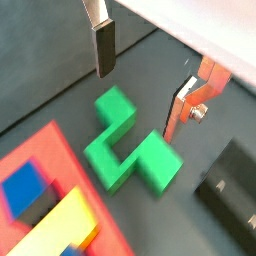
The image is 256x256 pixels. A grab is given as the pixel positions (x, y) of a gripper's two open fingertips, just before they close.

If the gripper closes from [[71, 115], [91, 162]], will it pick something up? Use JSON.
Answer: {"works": false, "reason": "finger_hits_object"}

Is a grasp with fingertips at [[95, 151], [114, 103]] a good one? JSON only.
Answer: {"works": false, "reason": "too_narrow"}

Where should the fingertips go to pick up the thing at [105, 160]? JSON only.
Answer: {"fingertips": [[91, 181], [116, 156]]}

